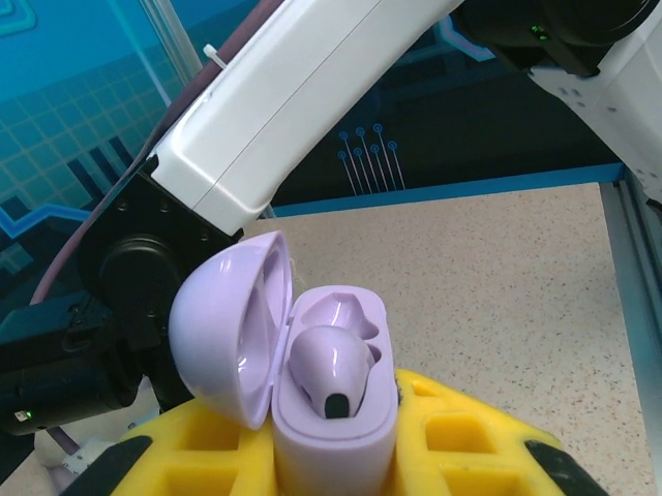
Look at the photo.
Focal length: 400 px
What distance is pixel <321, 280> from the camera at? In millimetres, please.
Estimated at 646 mm.

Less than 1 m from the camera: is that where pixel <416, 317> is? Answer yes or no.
yes

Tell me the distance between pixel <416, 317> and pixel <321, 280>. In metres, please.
I'd say 0.190 m.

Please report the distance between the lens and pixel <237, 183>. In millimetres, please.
Close to 188 mm.

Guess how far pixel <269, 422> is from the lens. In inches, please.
2.5 in, roughly.

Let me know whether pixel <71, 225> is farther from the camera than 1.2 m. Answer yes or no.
no

